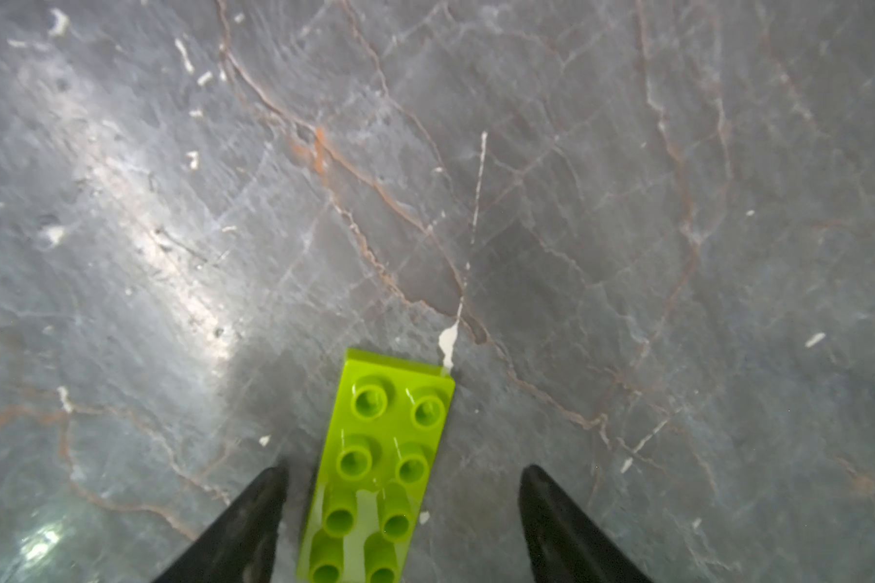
teleop check: sideways distance from claw to the long lime brick @ (381, 464)?

Taken left-right from the claw, the long lime brick @ (381, 464) is located 7 mm left.

Compute the up-down displacement of the long lime brick @ (381, 464) from the gripper's pointing axis in the gripper's own frame.

In the gripper frame, the vertical correction needed to align with the long lime brick @ (381, 464) is 6 mm up.

